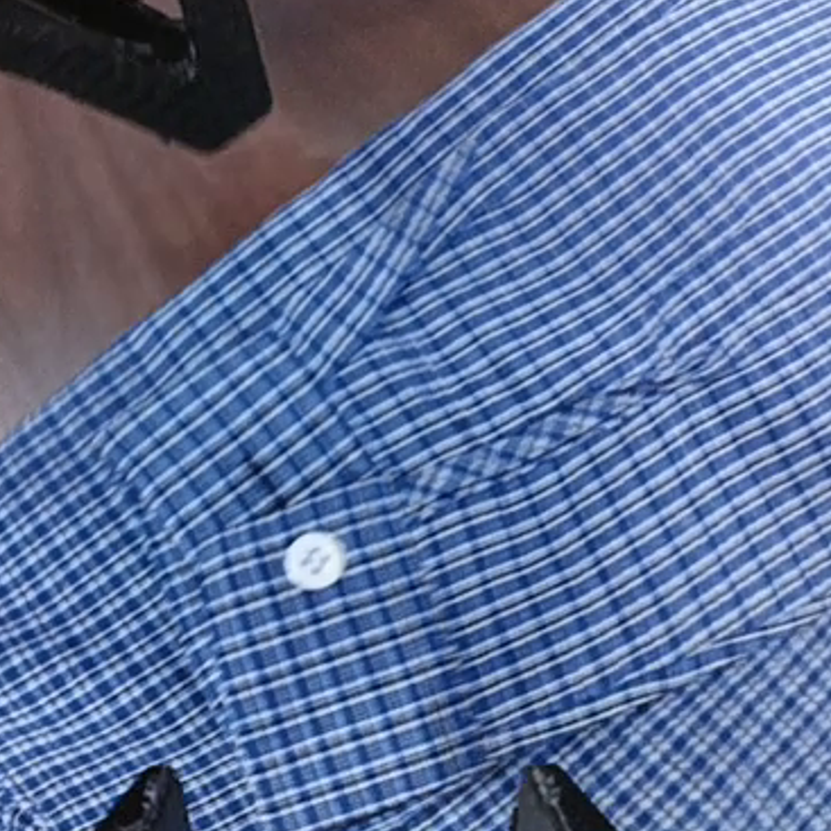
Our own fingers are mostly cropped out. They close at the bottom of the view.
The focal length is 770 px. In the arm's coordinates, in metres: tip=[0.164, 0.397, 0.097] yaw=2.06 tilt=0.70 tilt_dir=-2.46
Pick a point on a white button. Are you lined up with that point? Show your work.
White button: at (315, 562)
Where the gripper would land if lowered straight down: (402, 729)
Error right in the picture ~ -0.019 m
Error up in the picture ~ 0.039 m
Picture right, in the arm's axes = (cos(yaw), sin(yaw)) = (cos(2.06), sin(2.06)) = (-0.470, 0.883)
Picture up, in the arm's axes = (-sin(yaw), cos(yaw)) = (-0.883, -0.470)
Move = error right * picture right + error up * picture up = -0.019 * (-0.470, 0.883) + 0.039 * (-0.883, -0.470) = (-0.026, -0.035) m
New position = tip + move = (0.164, 0.397) + (-0.026, -0.035) = (0.138, 0.362) m
Distance to move = sqrt((-0.026)**2 + (-0.035)**2) = 0.044 m
Lined up (within 0.02 m)? 0.044 >= 0.02, so no
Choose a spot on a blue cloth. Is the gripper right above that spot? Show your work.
Blue cloth: at (648, 358)
Where the gripper would land if lowered straight down: (402, 729)
Error right in the picture ~ 0.061 m
Error up in the picture ~ 0.083 m
Picture right, in the arm's axes = (cos(yaw), sin(yaw)) = (cos(2.06), sin(2.06)) = (-0.470, 0.883)
Picture up, in the arm's axes = (-sin(yaw), cos(yaw)) = (-0.883, -0.470)
Move = error right * picture right + error up * picture up = 0.061 * (-0.470, 0.883) + 0.083 * (-0.883, -0.470) = (-0.102, 0.015) m
New position = tip + move = (0.164, 0.397) + (-0.102, 0.015) = (0.062, 0.412) m
Distance to move = sqrt((-0.102)**2 + 0.015**2) = 0.103 m
Lined up (within 0.02 m)? 0.103 >= 0.02, so no
